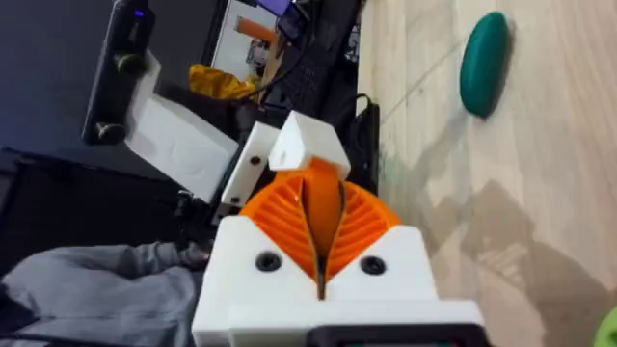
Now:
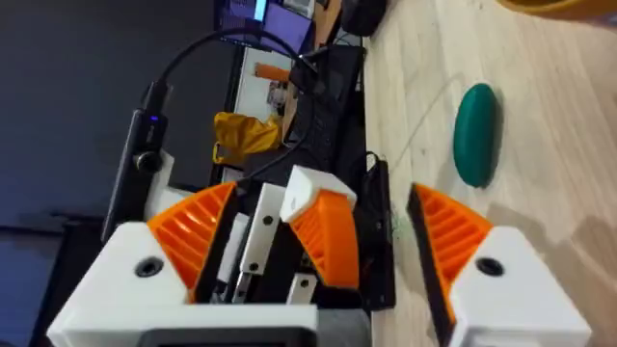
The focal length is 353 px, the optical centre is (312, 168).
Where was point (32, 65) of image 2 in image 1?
out of view
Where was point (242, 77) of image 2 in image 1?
[222, 31]
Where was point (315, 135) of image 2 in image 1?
[300, 87]
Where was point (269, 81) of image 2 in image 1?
[251, 38]
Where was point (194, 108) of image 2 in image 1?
[168, 57]
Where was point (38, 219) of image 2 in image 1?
out of view
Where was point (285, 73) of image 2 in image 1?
[269, 32]
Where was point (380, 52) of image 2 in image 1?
out of view
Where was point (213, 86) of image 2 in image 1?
[191, 36]
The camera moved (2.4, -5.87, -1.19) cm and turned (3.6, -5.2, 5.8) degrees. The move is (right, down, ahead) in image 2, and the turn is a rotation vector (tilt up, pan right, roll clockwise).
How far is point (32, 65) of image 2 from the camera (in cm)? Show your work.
Same point in image 1: out of view, so can't triangulate
Estimated depth: about 167.0 cm
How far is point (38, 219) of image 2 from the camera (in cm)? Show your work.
Same point in image 1: out of view, so can't triangulate
Estimated depth: about 158.4 cm
